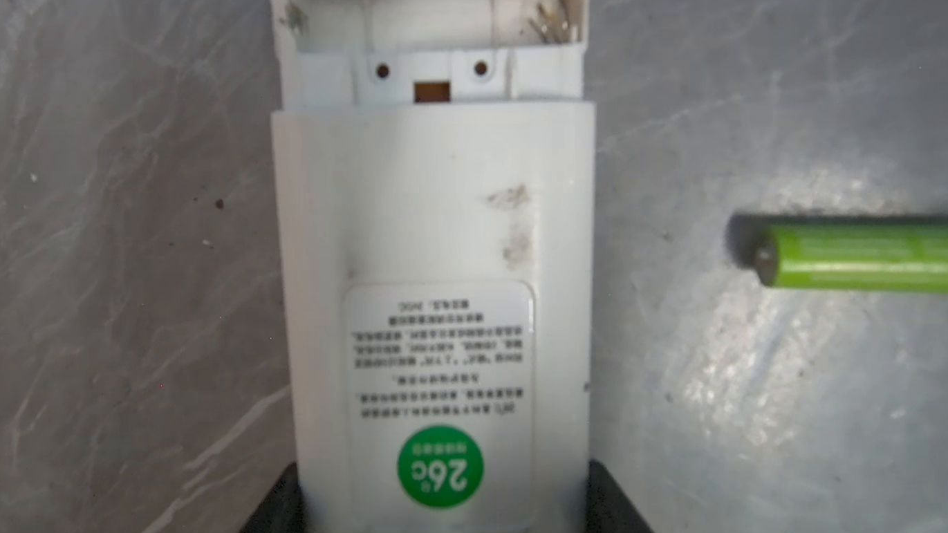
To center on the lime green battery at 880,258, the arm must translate right.
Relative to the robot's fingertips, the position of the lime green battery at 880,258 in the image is higher.
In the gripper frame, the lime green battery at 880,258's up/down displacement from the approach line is 5 cm up.
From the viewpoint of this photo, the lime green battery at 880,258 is 7 cm away.
